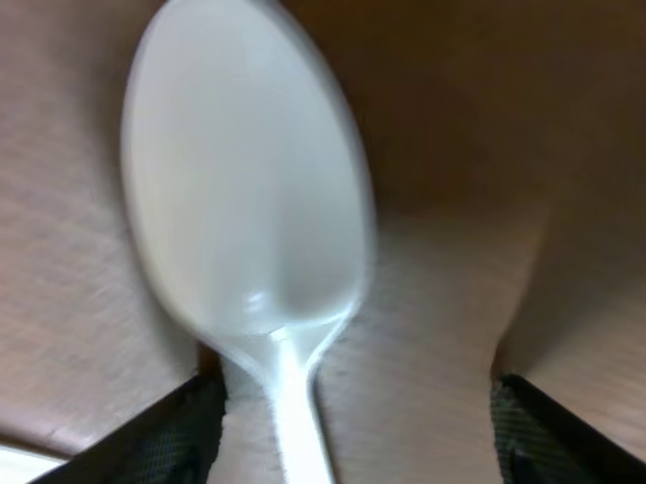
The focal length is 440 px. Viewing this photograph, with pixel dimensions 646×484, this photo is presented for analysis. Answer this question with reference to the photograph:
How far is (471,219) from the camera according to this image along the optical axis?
74 millimetres

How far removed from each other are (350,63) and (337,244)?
2.9 cm

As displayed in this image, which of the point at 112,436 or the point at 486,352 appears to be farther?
the point at 486,352

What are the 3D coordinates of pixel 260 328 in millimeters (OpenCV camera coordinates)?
(-12, 17, 84)

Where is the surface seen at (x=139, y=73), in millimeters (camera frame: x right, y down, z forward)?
(-26, -24, 63)

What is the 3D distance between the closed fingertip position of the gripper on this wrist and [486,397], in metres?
0.032

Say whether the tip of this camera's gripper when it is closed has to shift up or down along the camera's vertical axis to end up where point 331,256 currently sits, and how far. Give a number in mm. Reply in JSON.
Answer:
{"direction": "up", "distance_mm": 31}

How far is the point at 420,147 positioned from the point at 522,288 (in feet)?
0.118

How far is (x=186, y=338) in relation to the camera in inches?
3.53

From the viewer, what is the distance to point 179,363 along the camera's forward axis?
93 mm

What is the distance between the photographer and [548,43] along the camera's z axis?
6.0 cm

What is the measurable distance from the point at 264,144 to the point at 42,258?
47 mm

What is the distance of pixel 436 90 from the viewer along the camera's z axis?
6.4cm

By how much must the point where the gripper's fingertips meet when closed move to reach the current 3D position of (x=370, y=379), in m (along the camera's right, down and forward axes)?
(0.005, -0.004, 0.000)

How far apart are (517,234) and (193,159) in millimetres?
56

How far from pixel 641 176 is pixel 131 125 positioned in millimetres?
82

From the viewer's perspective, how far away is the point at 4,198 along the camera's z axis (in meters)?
0.074

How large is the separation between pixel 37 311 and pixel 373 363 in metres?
0.067

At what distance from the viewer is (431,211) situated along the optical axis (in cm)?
7.4

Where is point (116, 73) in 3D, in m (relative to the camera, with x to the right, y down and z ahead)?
(-0.029, -0.024, 0.064)

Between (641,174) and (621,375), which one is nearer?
(641,174)

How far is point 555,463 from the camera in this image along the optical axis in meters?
0.064

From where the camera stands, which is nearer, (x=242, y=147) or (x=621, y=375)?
(x=242, y=147)

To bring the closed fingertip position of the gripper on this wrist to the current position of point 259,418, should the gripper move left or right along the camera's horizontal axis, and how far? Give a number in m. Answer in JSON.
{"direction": "left", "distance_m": 0.020}

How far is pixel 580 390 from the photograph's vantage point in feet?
0.316
